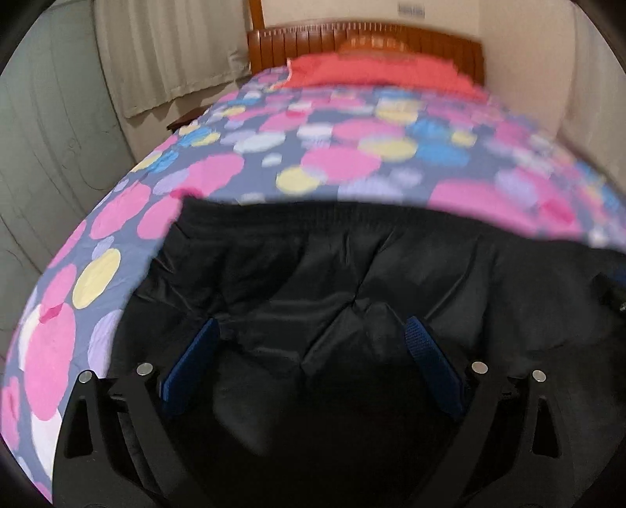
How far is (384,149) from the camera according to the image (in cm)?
36.1

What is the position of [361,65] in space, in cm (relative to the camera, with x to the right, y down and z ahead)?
(20.2, -80.7, 79.0)

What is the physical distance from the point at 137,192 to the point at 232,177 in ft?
0.72

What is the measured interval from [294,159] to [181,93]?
60.56 inches

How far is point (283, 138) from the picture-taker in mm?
428

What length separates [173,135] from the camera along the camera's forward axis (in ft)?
1.93

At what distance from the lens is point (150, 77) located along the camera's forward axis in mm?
1063

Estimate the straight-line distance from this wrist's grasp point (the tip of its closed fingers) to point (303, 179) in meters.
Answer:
0.23

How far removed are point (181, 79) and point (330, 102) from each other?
50.21 inches

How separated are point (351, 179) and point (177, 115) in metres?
1.84

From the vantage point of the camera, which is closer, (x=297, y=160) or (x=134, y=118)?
(x=297, y=160)

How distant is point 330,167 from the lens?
1.076ft

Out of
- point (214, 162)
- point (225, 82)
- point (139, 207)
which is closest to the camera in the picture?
point (139, 207)

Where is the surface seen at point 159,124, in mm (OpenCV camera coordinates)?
(-1260, -1048, 1456)

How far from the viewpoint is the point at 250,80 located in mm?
1081

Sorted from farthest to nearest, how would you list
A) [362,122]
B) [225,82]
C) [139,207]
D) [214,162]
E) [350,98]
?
[225,82], [350,98], [362,122], [214,162], [139,207]

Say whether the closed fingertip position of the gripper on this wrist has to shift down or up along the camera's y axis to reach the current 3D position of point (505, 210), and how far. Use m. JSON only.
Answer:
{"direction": "up", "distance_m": 0.091}

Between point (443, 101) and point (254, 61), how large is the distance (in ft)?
3.67

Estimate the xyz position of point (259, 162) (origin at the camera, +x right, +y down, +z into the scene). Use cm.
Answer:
(-9.0, -14.7, 36.3)

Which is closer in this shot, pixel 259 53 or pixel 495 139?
pixel 495 139

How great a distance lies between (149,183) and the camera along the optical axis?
1.244ft

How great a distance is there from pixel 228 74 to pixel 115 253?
149.0cm

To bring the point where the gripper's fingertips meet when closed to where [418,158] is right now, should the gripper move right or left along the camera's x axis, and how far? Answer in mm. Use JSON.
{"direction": "right", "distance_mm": 162}

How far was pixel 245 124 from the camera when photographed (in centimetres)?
54.0

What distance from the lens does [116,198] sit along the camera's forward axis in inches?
14.35

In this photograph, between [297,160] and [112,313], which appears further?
[297,160]

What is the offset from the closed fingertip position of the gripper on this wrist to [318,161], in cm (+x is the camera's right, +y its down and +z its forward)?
(0.6, -17.3, 21.4)
